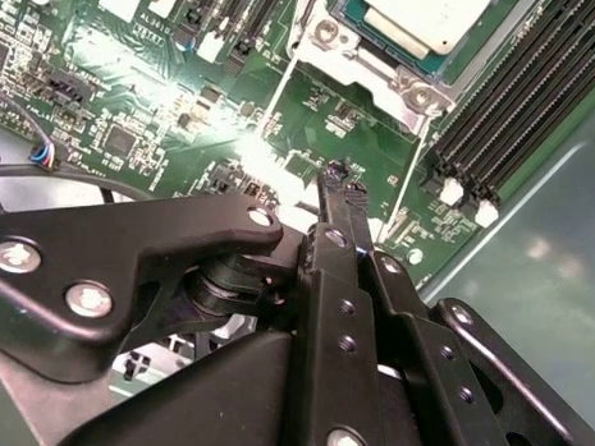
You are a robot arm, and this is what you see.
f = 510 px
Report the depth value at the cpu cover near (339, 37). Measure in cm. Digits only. 19.5
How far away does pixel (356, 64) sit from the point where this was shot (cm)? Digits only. 19.5
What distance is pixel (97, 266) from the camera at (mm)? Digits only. 76
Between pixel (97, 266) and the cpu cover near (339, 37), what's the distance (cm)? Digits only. 14.9
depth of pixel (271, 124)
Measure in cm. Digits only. 21.7
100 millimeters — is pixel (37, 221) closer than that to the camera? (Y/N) Y
